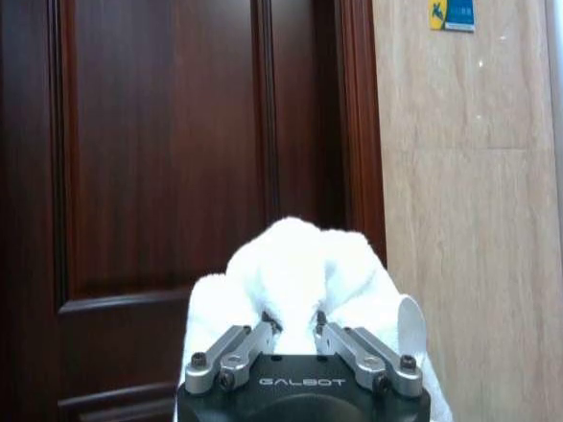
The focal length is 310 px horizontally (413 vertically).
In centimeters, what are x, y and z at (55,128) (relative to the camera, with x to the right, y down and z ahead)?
(-45.0, -12.4, 61.1)

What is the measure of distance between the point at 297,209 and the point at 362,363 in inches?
23.17

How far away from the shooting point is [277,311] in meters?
0.185

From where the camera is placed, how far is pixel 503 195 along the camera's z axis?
75.2cm

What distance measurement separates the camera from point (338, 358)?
15.3cm

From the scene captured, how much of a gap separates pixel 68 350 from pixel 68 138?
1.030 ft

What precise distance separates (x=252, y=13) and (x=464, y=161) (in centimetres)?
55.3

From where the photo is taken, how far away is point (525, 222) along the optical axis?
0.765 meters

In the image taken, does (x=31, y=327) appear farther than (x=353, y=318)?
Yes

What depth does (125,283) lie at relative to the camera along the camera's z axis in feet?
2.066

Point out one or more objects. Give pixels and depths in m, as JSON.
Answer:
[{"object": "towel", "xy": [301, 275], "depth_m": 0.196}]

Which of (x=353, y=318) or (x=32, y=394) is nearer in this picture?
(x=353, y=318)

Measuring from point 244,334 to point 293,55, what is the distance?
0.662 m

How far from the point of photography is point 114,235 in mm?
629

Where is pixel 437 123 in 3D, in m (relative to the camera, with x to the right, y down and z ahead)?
(0.355, -0.150, 0.715)

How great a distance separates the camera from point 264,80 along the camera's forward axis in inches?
28.37

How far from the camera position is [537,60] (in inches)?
31.53

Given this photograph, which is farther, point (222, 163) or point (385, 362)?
point (222, 163)
